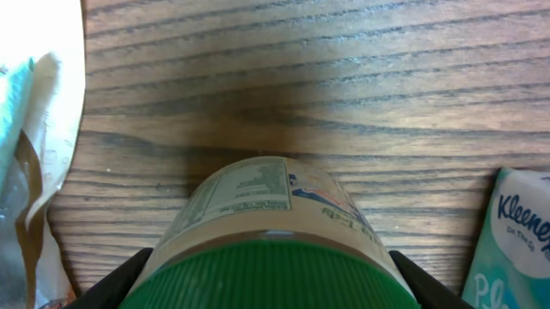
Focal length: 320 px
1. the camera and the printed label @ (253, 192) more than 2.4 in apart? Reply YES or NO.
YES
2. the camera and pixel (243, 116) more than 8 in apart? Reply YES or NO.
NO
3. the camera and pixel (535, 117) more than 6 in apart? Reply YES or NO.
NO
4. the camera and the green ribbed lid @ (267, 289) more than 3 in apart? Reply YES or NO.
NO
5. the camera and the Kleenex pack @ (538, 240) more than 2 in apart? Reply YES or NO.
YES
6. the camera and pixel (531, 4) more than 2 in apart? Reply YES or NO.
YES
